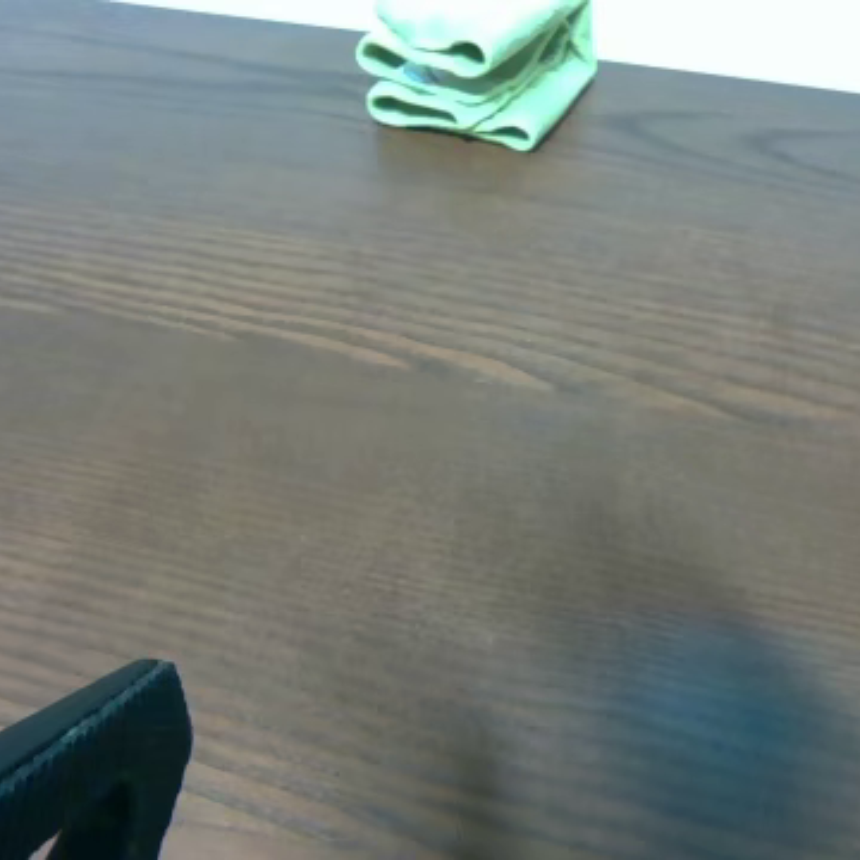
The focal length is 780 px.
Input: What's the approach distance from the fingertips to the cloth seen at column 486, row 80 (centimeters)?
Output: 42.2 cm
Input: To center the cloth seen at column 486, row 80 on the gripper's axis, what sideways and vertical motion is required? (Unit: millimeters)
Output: 30 mm to the left, then 58 mm up
